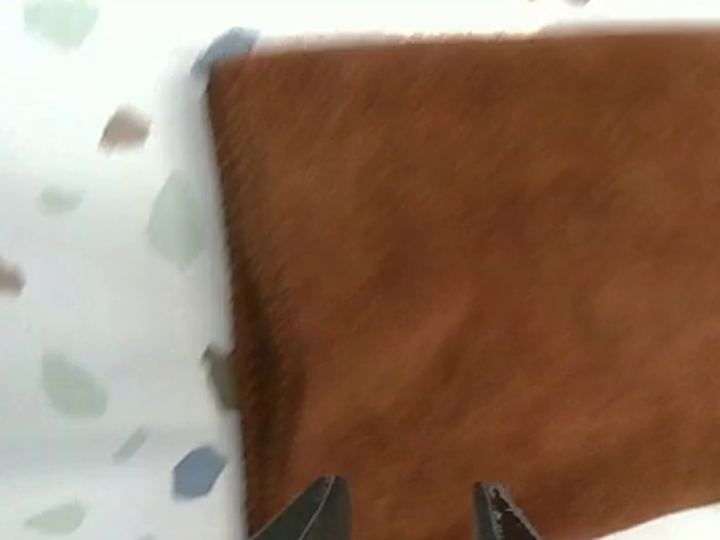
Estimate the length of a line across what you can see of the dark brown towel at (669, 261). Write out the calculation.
Real size: about 15.2 cm
Endpoints: (650, 33), (691, 505)
Size in the image = sqrt((691 - 650)^2 + (505 - 33)^2) = 474 px
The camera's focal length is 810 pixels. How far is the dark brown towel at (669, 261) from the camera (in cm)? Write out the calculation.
Distance = focal length * real size / size in the image = 810 * 15.2 / 474 = 26.0 cm
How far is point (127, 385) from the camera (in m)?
0.196
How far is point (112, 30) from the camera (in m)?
0.175
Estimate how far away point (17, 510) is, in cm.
19.4
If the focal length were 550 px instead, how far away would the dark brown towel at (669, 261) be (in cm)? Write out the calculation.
Distance = focal length * real size / size in the image = 550 * 15.2 / 474 = 17.6 cm
